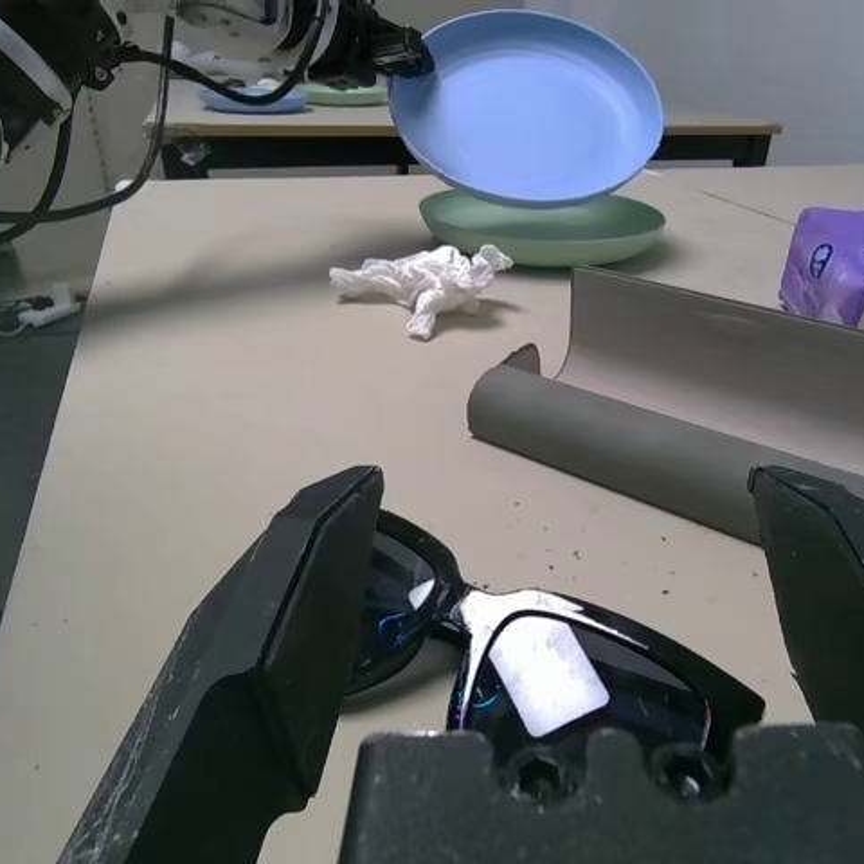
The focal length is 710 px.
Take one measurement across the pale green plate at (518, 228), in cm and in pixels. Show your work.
Actual span ≈ 16.7 cm
Edge pixels: (426, 224), (662, 235)
Span in the image = √((662 - 426)² + (235 - 224)²) = 236 px
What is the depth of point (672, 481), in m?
0.248
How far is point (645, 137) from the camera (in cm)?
48.4
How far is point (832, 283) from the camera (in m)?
0.364
